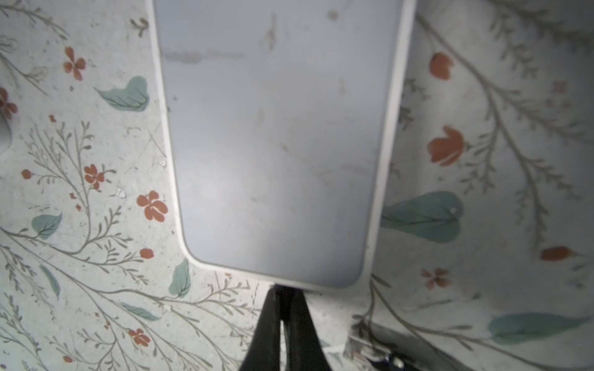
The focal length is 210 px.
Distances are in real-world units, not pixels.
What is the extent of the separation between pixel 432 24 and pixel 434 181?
4.7 cm

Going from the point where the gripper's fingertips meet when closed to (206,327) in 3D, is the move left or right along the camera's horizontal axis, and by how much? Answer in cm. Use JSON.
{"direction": "left", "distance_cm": 4.6}

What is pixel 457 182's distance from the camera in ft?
0.24

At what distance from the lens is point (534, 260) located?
7.5 centimetres

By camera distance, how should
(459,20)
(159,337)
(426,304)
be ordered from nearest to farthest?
(459,20)
(426,304)
(159,337)

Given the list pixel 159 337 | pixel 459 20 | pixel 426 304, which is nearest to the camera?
pixel 459 20

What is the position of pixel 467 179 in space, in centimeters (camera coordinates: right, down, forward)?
(6.3, 0.0, 7.2)

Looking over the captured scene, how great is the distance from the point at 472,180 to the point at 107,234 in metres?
0.17

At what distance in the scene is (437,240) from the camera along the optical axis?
0.263 feet

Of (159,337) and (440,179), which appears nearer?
(440,179)

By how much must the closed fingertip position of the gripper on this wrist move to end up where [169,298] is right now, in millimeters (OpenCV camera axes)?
(-67, 14, 28)

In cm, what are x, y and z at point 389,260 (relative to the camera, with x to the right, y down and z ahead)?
(4.3, 3.1, 8.7)

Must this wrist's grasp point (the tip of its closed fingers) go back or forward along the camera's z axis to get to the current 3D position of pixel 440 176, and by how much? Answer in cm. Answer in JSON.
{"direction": "back", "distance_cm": 2.0}

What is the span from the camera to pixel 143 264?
119 millimetres

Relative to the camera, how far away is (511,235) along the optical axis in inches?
2.91

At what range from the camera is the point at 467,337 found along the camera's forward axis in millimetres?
88

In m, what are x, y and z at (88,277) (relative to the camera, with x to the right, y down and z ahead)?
(-0.127, 0.058, 0.134)

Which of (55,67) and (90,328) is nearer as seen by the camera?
(55,67)

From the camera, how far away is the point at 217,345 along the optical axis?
0.407ft

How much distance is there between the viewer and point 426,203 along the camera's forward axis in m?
0.08

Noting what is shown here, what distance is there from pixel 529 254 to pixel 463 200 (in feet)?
0.10

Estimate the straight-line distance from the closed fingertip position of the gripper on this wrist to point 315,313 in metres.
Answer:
0.02

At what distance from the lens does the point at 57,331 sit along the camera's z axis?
6.32 inches

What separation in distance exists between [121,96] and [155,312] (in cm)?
11.7

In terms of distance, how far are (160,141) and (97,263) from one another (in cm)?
9.3

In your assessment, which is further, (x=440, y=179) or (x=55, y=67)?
(x=55, y=67)

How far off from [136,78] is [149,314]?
128 millimetres
